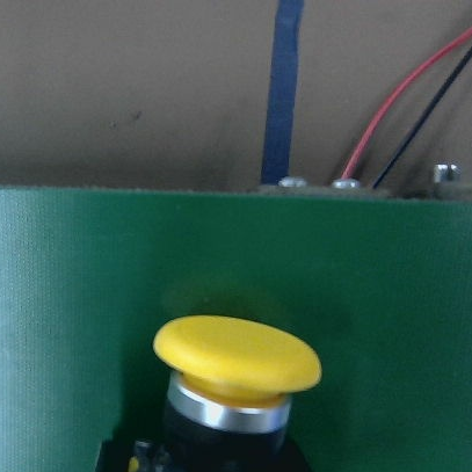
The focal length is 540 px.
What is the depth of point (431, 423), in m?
0.150
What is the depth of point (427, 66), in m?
0.202
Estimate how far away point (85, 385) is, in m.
0.155
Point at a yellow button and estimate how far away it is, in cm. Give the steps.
Location: (239, 360)
Edge pixels: (153, 343), (319, 377)
Size in pixels = √((319 - 153)² + (377 - 343)²) = 169 px
Actual size ≈ 4.0 cm
Distance from the camera = focal length · actual size / size in pixels = 540 · 4.0 / 169 = 12.8 cm
